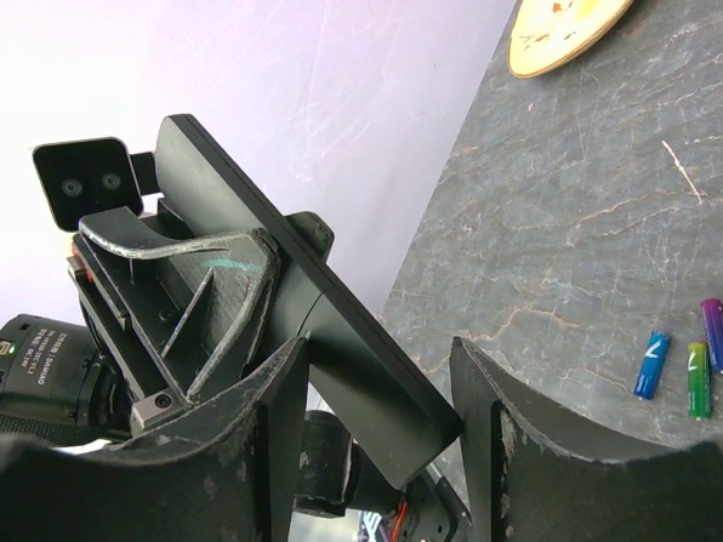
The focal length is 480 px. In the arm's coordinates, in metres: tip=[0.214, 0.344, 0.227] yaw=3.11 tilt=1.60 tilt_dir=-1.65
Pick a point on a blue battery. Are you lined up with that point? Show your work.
Blue battery: pixel (656, 352)
Where the gripper would land if lowered straight down: (378, 349)
Gap right in the picture ~ -0.013 m (as if seen from straight overhead; perspective puts the point's pixel right of the landing spot)
Gap up in the picture ~ 0.081 m
Picture right, in the arm's axes = (cos(yaw), sin(yaw)) = (cos(3.11), sin(3.11)) = (-1.000, 0.032)
Picture up, in the arm's axes = (-sin(yaw), cos(yaw)) = (-0.032, -1.000)
Move = gap right * picture right + gap up * picture up = -0.013 * (-1.000, 0.032) + 0.081 * (-0.032, -1.000) = (0.010, -0.081) m
Goal = tip + move = (0.214, 0.344) + (0.010, -0.081) = (0.224, 0.263) m
Distance to move = sqrt(0.010**2 + (-0.081)**2) = 0.082 m
Lined up (within 0.02 m)? 0.082 >= 0.02, so no
